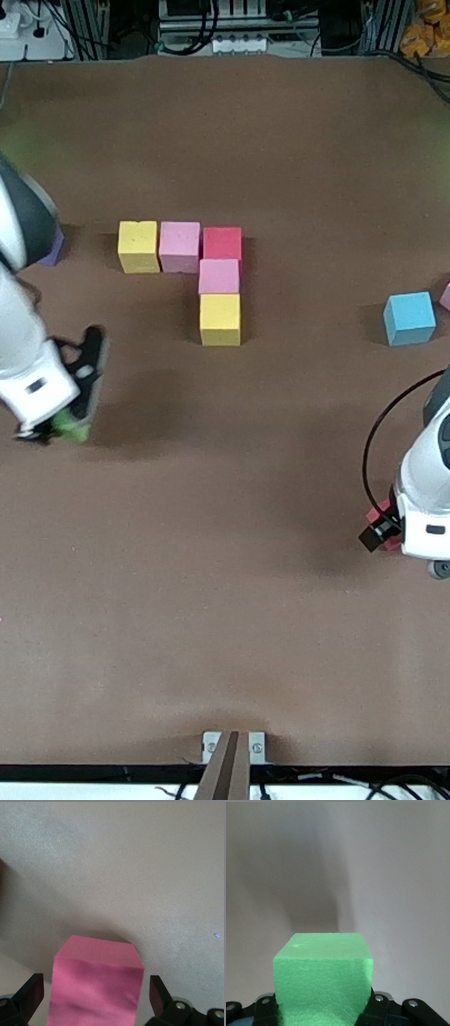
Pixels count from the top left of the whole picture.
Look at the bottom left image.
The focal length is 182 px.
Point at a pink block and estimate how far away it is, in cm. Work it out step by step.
Position in the image: (94, 989)
Endpoints: (52, 979), (140, 989)
Span in the image = √((140 − 52)² + (989 − 979)²) = 89 px
Actual span ≈ 5.8 cm
Depth = focal length × actual span / span in the image = 182 × 5.8 / 89 = 11.9 cm
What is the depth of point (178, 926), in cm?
17.6
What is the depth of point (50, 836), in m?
0.16
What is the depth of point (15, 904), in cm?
17.1
